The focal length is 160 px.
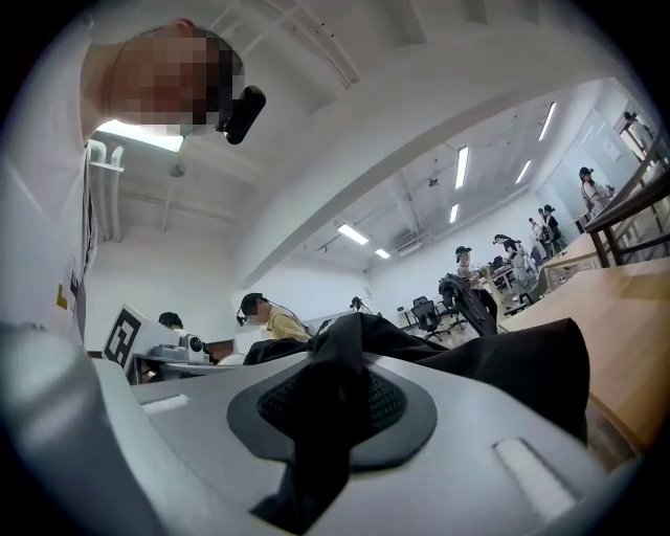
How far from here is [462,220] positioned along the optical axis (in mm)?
4640

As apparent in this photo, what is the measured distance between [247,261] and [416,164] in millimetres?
3796

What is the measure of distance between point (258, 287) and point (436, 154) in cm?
453.5

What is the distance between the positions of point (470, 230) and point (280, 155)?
6187 millimetres

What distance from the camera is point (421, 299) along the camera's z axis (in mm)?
3369

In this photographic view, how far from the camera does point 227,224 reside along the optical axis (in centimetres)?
225.7

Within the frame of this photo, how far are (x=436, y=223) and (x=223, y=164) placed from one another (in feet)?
20.412

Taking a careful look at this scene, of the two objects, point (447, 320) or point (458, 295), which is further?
point (447, 320)

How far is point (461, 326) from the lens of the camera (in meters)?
3.232

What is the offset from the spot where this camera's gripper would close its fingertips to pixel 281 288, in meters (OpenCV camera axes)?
(-1.000, 0.246, 2.830)

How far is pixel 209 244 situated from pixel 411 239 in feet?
19.626

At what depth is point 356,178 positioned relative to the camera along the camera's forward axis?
111.0 centimetres

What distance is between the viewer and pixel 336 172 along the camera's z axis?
48.20 inches

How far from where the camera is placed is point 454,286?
1268mm

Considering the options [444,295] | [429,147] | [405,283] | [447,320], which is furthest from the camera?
[405,283]

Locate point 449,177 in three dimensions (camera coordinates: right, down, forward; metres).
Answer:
(3.019, -2.491, 3.228)

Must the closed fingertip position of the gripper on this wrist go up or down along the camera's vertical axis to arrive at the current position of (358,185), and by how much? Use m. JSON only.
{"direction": "up", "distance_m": 0.750}

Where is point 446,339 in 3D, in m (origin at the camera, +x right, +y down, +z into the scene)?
(2.566, 1.526, 3.015)

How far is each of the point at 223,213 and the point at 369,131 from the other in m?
2.268

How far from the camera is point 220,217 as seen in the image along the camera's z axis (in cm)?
206.2

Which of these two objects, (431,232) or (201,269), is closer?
(201,269)

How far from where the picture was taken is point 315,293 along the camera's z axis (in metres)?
3.621

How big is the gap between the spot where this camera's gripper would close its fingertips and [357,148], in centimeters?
151.4

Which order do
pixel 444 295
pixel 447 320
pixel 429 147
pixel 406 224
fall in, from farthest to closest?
pixel 406 224 → pixel 447 320 → pixel 444 295 → pixel 429 147

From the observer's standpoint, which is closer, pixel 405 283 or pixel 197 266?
pixel 197 266

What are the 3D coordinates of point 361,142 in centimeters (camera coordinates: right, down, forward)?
(23.4, -109.4, 110.6)

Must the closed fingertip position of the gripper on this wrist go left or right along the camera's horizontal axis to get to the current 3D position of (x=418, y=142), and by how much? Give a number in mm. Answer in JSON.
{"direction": "right", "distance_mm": 628}
